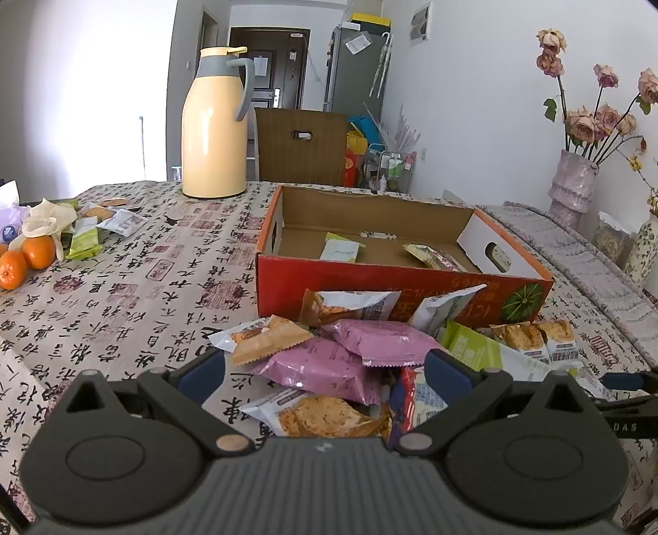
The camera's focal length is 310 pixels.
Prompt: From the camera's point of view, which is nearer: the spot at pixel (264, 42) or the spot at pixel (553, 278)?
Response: Pretty sure it's the spot at pixel (553, 278).

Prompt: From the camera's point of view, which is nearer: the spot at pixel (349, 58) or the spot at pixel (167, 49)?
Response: Pretty sure it's the spot at pixel (167, 49).

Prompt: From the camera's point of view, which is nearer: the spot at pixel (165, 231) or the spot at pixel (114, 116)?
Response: Pretty sure it's the spot at pixel (165, 231).

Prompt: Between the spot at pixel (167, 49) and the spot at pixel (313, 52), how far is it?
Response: Somewhere around 8.7 feet.

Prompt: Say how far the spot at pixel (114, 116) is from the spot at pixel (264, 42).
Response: Close to 9.0 feet.

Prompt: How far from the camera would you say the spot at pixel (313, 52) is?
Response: Depth: 12.7 feet.

